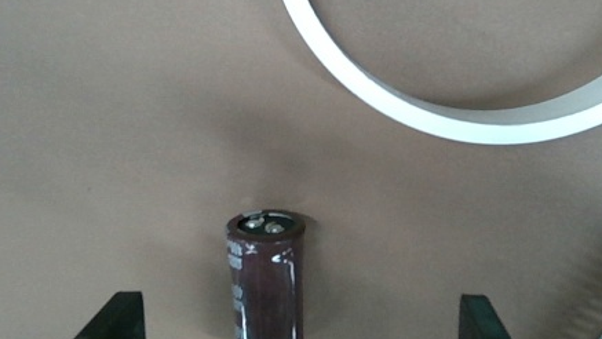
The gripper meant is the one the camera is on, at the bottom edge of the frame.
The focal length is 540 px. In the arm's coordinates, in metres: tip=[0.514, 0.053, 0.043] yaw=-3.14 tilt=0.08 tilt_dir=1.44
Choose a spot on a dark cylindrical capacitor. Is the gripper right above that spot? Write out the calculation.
Dark cylindrical capacitor: at (265, 239)
Going straight down, the gripper lands at: (310, 254)
Error right in the picture ≈ -0.014 m
Error up in the picture ≈ 0.016 m
Picture right, in the arm's axes = (cos(yaw), sin(yaw)) = (cos(-3.14), sin(-3.14)) = (-1.000, -0.002)
Picture up, in the arm's axes = (-sin(yaw), cos(yaw)) = (0.002, -1.000)
Move = error right · picture right + error up · picture up = -0.014 · (-1.000, -0.002) + 0.016 · (0.002, -1.000) = (0.014, -0.016) m
Target = tip + move = (0.514, 0.053) + (0.014, -0.016) = (0.528, 0.037) m
Length of the move = √(0.014² + (-0.016)²) = 0.021 m
Lined up (within 0.02 m)? 0.021 ≥ 0.02, so no
